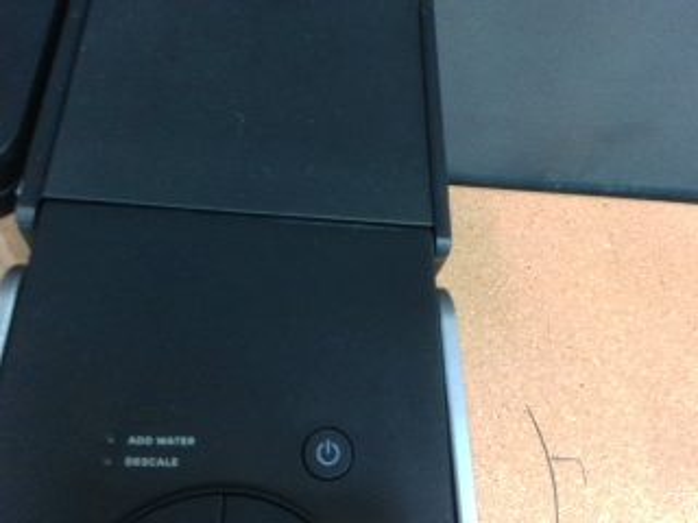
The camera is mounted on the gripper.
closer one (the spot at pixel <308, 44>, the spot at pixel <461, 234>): the spot at pixel <308, 44>
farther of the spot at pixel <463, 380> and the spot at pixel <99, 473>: the spot at pixel <463, 380>
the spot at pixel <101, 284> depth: 7 inches
